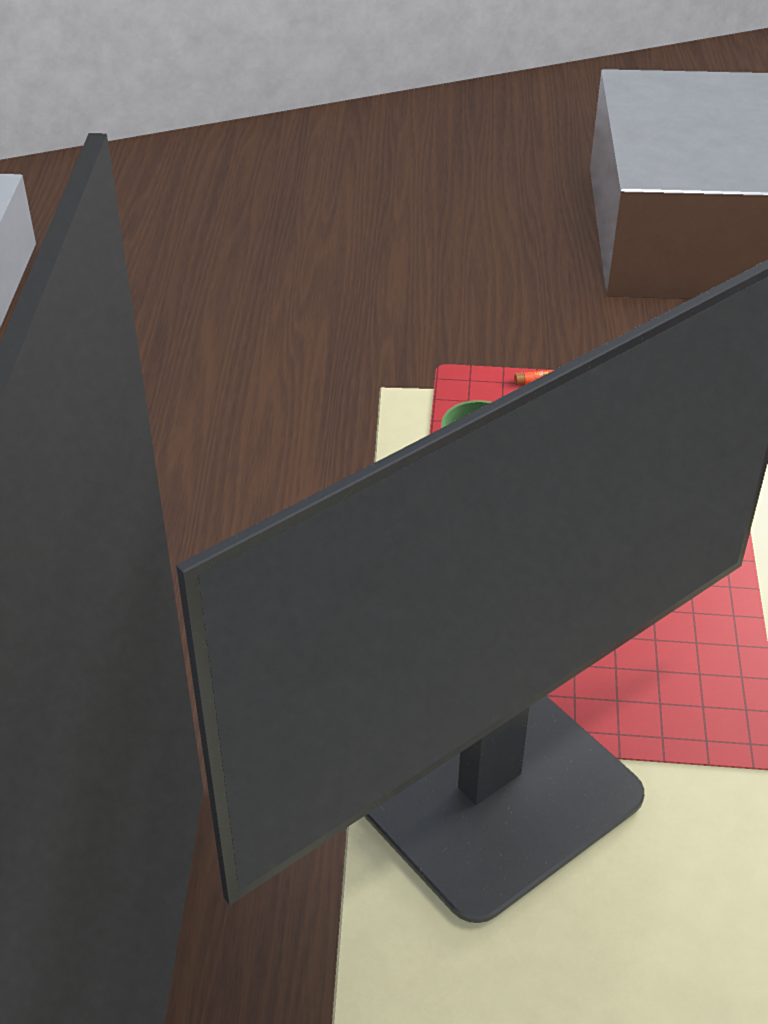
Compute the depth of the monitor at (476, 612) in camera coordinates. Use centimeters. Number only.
101.5

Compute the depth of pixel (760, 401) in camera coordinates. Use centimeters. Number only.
112.0

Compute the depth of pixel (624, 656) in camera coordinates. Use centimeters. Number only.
136.5

